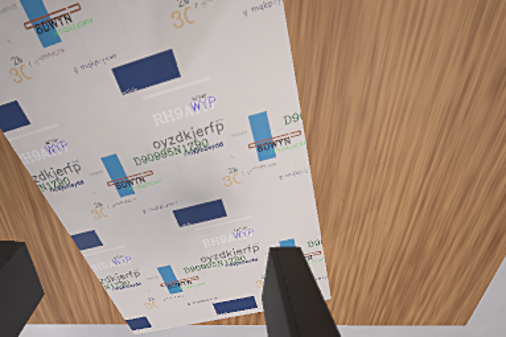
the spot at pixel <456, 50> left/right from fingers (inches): right: 5.2
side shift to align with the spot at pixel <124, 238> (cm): left: 2.5
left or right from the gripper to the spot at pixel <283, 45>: right
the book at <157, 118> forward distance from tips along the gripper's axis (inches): 1.9
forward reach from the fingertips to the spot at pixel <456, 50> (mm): 78
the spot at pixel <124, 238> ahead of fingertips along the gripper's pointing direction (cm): 4.6
